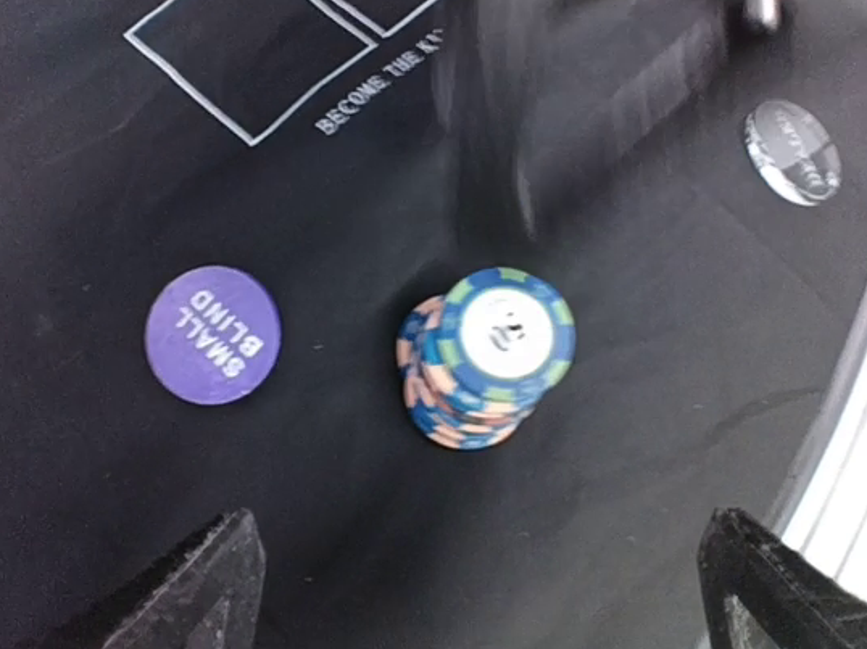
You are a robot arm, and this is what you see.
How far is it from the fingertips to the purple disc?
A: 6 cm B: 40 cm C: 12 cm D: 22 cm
C

